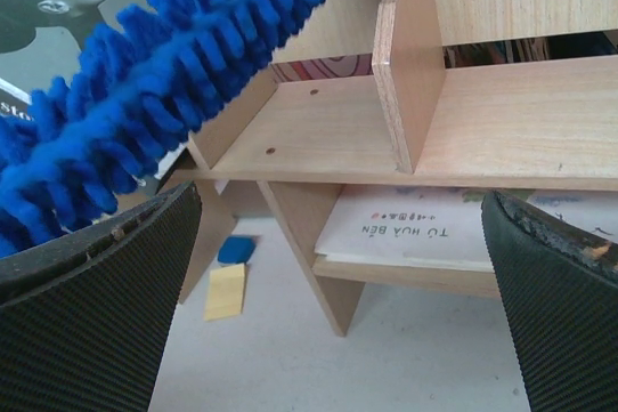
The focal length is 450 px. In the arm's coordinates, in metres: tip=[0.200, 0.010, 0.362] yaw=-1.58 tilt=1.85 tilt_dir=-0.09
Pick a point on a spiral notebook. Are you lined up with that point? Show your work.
Spiral notebook: at (377, 224)
Going straight down, the gripper lands at: (406, 371)
Gap right in the image ≈ -0.028 m
Gap up in the image ≈ 0.210 m
Image right, in the arm's axes = (cos(yaw), sin(yaw)) = (cos(-1.58), sin(-1.58)) = (-0.009, -1.000)
Image up, in the arm's axes = (-sin(yaw), cos(yaw)) = (1.000, -0.009)
Move = gap right · image right + gap up · image up = -0.028 · (-0.009, -1.000) + 0.210 · (1.000, -0.009) = (0.210, 0.026) m
Goal = tip + move = (0.200, 0.010) + (0.210, 0.026) = (0.410, 0.036) m
Length of the move = √(0.210² + 0.026²) = 0.212 m
Lined up (within 0.02 m)? 0.212 ≥ 0.02, so no
